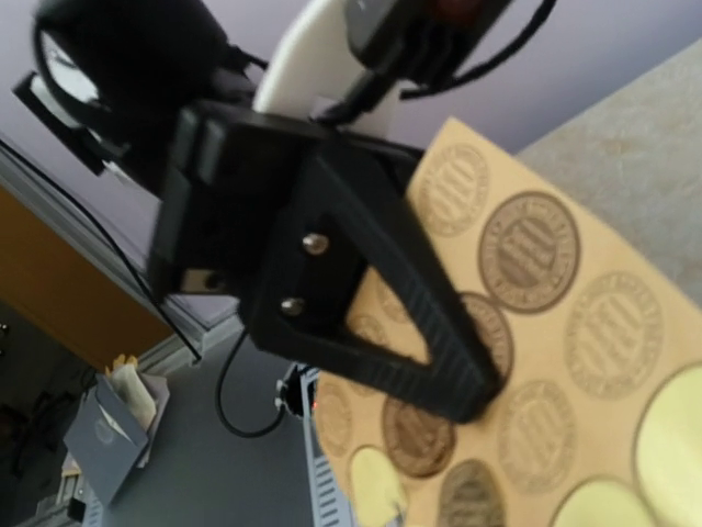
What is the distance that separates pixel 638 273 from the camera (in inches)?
3.86

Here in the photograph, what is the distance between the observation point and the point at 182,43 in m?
0.197

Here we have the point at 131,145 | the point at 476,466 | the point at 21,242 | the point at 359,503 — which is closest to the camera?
the point at 476,466

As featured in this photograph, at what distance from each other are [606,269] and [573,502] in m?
0.047

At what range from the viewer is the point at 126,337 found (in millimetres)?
1598

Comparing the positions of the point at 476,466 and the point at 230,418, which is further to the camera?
the point at 230,418

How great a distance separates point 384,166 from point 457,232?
0.039m

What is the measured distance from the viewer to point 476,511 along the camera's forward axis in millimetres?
124

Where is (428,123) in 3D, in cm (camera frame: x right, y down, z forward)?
(10.3, -17.4, 67.9)

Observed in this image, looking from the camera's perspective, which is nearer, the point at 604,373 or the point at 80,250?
the point at 604,373

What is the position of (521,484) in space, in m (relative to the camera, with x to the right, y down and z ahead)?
(0.038, 0.048, 0.113)

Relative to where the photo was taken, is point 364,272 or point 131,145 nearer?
point 364,272

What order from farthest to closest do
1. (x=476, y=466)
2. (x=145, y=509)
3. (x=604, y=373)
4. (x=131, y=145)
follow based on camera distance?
1. (x=145, y=509)
2. (x=131, y=145)
3. (x=476, y=466)
4. (x=604, y=373)

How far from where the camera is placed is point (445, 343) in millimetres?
127

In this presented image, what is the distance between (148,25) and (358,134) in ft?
0.284

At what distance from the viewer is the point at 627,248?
3.95 inches

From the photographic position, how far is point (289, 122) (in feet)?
0.537

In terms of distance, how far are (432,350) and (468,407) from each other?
16 millimetres

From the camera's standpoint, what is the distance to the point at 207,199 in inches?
6.02

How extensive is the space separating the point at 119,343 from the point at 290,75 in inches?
63.29

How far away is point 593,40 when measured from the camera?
0.636 metres

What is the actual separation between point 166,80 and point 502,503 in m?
0.180

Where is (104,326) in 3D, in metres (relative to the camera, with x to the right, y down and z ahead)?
(-0.707, 0.184, 1.562)
